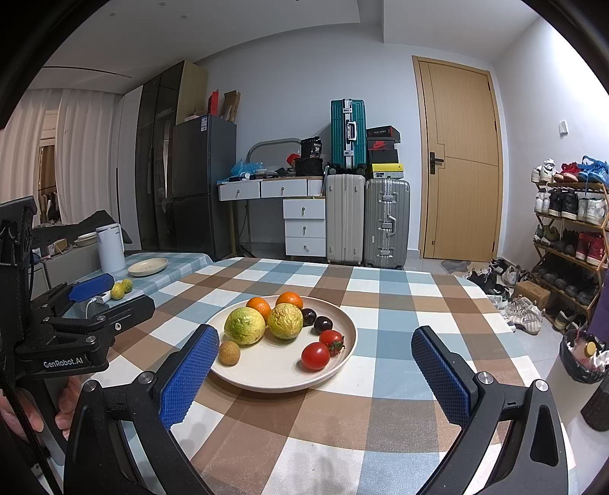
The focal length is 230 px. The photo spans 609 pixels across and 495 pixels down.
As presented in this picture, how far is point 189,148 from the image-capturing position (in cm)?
182.5

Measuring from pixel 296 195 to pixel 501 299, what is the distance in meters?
1.631

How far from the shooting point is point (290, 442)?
5.99 inches

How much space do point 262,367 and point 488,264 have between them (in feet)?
8.544

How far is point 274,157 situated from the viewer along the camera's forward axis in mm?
2171

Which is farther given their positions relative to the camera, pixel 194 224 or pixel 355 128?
pixel 194 224

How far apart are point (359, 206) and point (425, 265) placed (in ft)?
2.911

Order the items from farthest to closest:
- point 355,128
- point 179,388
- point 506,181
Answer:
point 506,181, point 355,128, point 179,388

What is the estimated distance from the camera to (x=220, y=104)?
208.6cm

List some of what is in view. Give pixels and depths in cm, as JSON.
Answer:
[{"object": "cream plate", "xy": [274, 374], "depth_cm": 23.1}]

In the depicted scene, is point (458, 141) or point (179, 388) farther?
point (458, 141)

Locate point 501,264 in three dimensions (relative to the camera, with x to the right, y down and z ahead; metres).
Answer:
(1.822, 0.008, 1.741)

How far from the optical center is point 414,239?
2214mm

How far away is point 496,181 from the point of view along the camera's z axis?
5.905ft

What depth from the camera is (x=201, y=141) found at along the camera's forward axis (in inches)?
69.64

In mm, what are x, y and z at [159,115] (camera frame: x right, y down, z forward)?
(-1798, -1711, 1831)

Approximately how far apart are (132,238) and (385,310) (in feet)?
10.916

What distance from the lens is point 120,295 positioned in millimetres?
551
